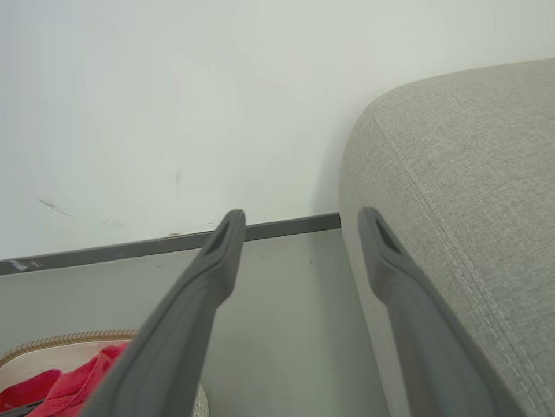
1. Is the point at (474, 260) farther from the camera than the point at (305, 179)? (Y/N)
N
2. Now find how far the point at (295, 269) is from the point at (457, 287). Measure in centimetres. Just the number.
41.5
3. Answer this for the image: the point at (36, 68) closer to the camera than the point at (457, 287)? (Y/N)
N
4. Depth of the point at (152, 165) from the viewer in centimetres? Just the number.
48.9
5. does the point at (266, 153) sit further than 99 centimetres away from the lens
(Y/N)
N
6. How far off is the point at (295, 269) from whoever took this picture in centimetres? Just the number.
56.5
